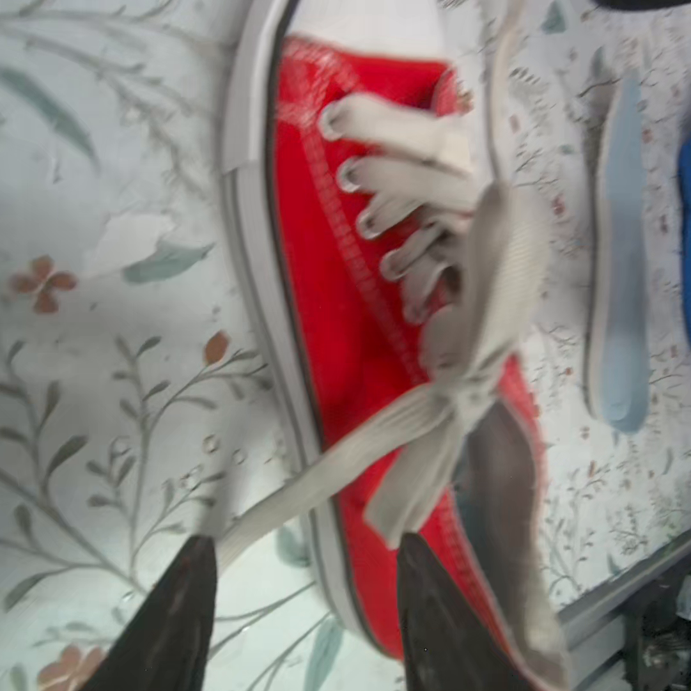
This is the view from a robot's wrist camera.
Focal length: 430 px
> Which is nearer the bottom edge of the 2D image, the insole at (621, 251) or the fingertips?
The fingertips.
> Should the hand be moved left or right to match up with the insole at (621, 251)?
Right.
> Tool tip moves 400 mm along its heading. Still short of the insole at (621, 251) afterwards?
No.
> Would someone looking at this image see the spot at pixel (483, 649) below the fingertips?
Yes.
